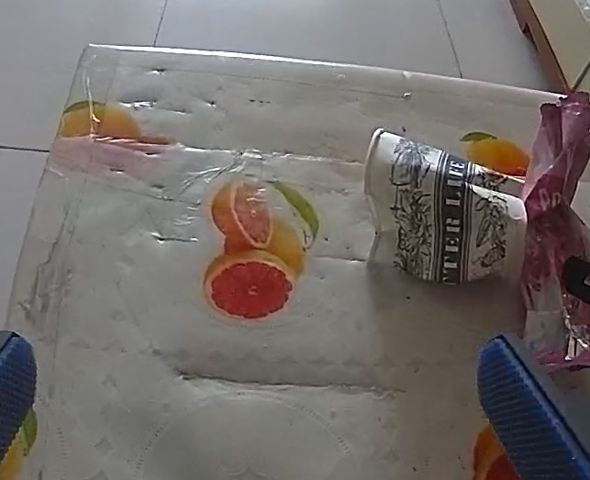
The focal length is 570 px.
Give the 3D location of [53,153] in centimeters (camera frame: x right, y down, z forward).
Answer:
(-13.2, -4.6, 28.6)

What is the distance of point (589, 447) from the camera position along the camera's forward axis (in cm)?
8.1

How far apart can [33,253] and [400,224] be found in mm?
179

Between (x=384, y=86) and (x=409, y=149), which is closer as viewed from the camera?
(x=409, y=149)

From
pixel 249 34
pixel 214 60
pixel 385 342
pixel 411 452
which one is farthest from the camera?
pixel 249 34

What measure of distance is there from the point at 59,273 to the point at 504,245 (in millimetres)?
210

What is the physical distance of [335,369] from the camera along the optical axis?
0.253 meters

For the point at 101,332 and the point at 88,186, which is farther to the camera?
the point at 88,186

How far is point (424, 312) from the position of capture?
0.896ft

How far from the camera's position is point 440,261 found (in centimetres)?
27.0

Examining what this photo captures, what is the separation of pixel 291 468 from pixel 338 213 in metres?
0.133

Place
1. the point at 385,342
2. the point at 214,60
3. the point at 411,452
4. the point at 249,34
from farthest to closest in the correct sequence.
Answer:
1. the point at 249,34
2. the point at 214,60
3. the point at 385,342
4. the point at 411,452

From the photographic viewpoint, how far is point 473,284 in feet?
0.931

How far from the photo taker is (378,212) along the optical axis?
26.7cm

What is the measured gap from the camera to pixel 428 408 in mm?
249

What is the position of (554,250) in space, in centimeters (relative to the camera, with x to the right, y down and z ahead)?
(13.3, 0.7, 26.8)

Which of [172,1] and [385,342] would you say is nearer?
[385,342]

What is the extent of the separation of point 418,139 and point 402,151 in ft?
0.217

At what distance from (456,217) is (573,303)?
7.7cm

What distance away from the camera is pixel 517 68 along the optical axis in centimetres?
108.9

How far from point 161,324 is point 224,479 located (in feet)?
0.248

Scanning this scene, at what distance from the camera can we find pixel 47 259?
25.5cm

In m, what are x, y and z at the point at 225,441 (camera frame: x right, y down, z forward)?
(-0.028, 0.086, 0.228)
